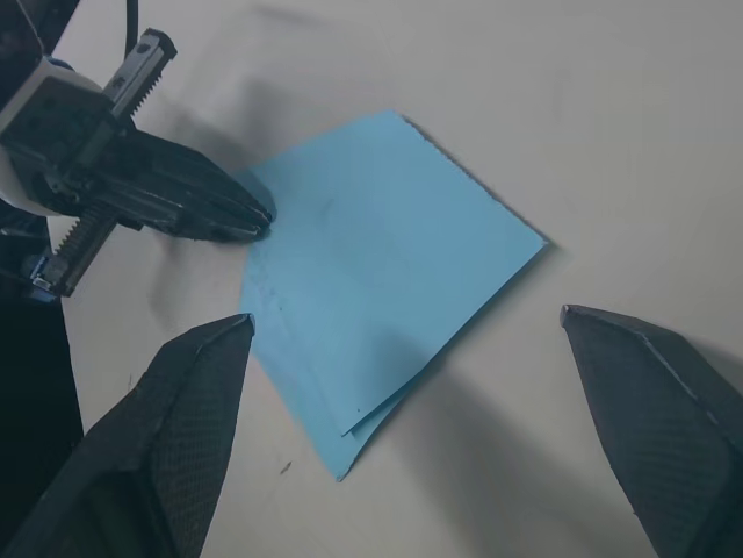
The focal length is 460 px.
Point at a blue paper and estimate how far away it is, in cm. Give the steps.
Location: (388, 247)
Endpoints: (262, 363), (442, 156)
Apparent span = sqrt((442 - 262)**2 + (363 - 156)**2) = 274 px
True span ~ 9.3 cm
Distance from the camera = focal length * true span / apparent span = 460 * 9.3 / 274 = 15.6 cm
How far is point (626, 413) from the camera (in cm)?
7.8
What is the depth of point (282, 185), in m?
0.188
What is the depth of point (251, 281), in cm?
18.0
